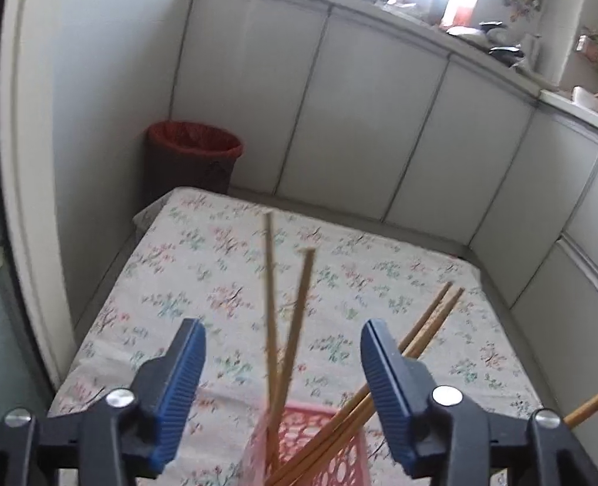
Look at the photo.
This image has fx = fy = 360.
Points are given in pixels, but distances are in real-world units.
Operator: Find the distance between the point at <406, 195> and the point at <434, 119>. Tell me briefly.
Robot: Roughly 0.290 metres in a straight line.
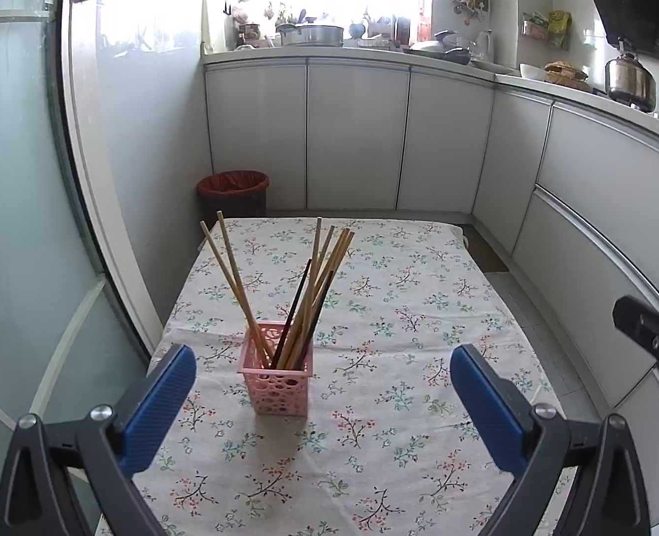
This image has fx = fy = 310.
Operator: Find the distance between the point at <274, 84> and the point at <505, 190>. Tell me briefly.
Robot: Roughly 1.005 metres in a straight line.
